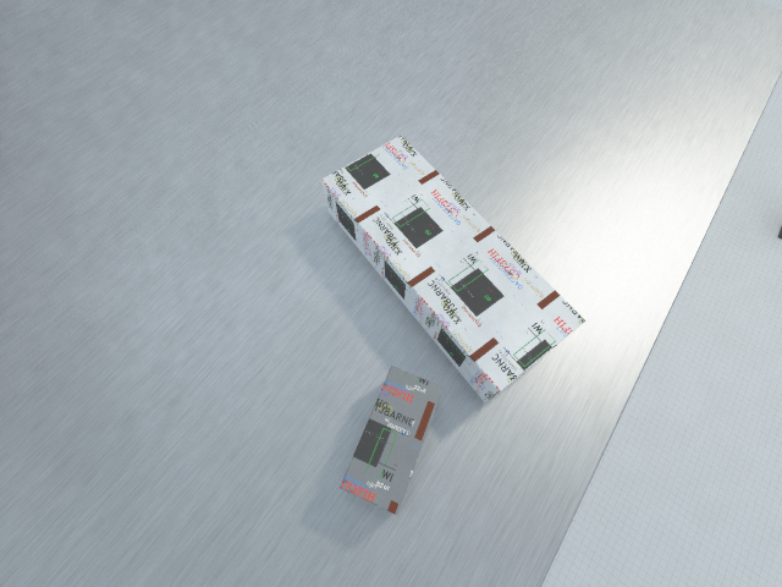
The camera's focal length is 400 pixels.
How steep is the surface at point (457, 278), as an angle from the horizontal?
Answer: 0 degrees.
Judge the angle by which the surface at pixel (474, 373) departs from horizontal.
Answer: 90 degrees.
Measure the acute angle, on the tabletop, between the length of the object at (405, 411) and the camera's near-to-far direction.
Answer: 21 degrees.
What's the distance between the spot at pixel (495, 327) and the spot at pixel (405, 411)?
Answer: 95 millimetres.
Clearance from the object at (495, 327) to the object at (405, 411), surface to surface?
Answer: 28 millimetres.
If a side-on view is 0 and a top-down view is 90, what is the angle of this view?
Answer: 66 degrees.
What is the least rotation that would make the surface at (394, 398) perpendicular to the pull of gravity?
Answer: 0 degrees.
